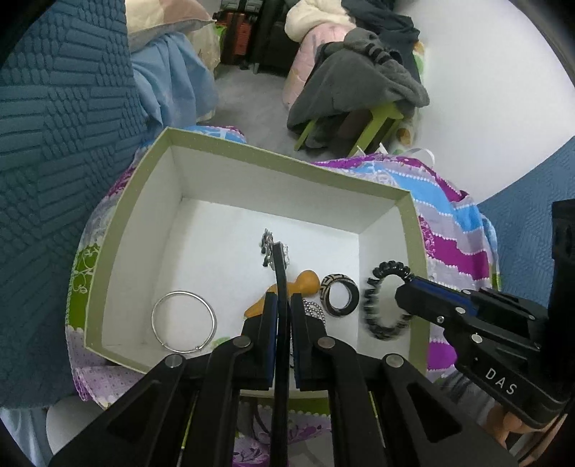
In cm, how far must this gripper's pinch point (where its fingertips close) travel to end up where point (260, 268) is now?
11.5

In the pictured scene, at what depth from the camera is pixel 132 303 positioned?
15.0 cm

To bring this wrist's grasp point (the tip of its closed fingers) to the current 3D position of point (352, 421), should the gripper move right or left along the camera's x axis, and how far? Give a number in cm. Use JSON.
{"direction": "right", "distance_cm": 1.9}

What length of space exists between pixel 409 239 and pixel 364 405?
0.183 m

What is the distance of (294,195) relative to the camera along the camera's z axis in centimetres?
22.1

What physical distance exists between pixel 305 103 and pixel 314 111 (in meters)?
0.065

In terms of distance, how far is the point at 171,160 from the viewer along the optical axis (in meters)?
0.182

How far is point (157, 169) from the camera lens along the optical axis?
163 millimetres

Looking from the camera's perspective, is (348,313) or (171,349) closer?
(171,349)

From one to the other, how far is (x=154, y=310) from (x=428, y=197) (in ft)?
1.643

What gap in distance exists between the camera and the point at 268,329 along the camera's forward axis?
0.286 feet

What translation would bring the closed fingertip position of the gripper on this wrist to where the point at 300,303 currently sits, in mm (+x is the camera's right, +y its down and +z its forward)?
(9, -3, -23)

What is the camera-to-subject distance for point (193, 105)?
39.0 cm

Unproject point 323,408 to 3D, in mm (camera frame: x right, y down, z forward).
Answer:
(45, 183, 188)

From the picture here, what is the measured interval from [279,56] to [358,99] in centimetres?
93.1

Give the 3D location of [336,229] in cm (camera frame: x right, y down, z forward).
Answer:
(7.1, -1.5, 28.4)

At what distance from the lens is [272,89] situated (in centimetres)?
114.1

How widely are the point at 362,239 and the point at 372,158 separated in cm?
29.7

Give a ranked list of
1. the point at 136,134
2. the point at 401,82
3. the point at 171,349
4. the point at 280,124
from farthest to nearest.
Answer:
the point at 280,124
the point at 401,82
the point at 136,134
the point at 171,349

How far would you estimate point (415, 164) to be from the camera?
0.405 metres

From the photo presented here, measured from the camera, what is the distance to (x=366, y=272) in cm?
25.6

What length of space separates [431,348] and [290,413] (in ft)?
0.787

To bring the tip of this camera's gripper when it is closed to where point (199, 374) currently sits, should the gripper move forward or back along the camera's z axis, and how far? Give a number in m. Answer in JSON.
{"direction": "back", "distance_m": 0.068}

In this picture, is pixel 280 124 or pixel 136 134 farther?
pixel 280 124

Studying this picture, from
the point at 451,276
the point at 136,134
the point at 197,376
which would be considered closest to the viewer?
the point at 197,376

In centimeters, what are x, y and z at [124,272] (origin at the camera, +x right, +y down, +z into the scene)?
(-12.0, 2.4, 13.6)
